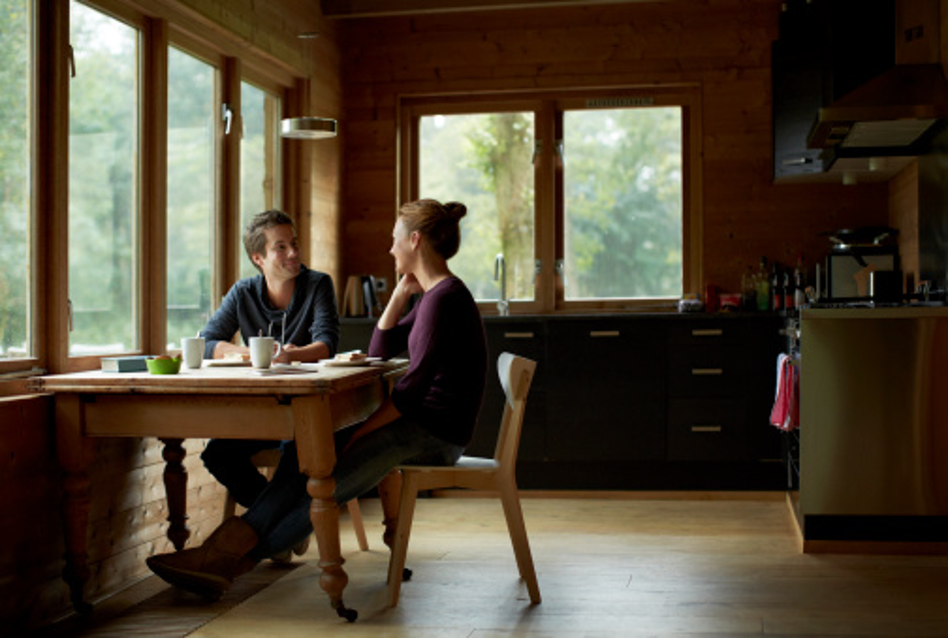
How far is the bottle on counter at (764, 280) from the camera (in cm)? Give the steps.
Edge pixels: (763, 256), (763, 311)
Physical size ≈ 27.2 cm
Apparent size = 311 − 256 = 55 px
Focal length ≈ 1110 px
Distance = focal length × physical size ÷ apparent size = 1110 × 27.2 ÷ 55 = 548.9 cm
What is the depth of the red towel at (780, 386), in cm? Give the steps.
Edge pixels: (786, 354), (777, 427)
Physical size ≈ 28.4 cm
Apparent size = √((786 − 777)² + (427 − 354)²) = 74 px
Distance = focal length × physical size ÷ apparent size = 1110 × 28.4 ÷ 74 = 426.0 cm
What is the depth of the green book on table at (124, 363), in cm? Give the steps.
Edge pixels: (101, 364), (146, 363)
Physical size ≈ 13.2 cm
Apparent size = √((146 − 101)² + (364 − 363)²) = 45 px
Distance = focal length × physical size ÷ apparent size = 1110 × 13.2 ÷ 45 = 325.6 cm
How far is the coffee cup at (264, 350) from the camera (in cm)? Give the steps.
Edge pixels: (263, 336), (263, 369)
Physical size ≈ 9.4 cm
Apparent size = 369 − 336 = 33 px
Distance = focal length × physical size ÷ apparent size = 1110 × 9.4 ÷ 33 = 316.2 cm
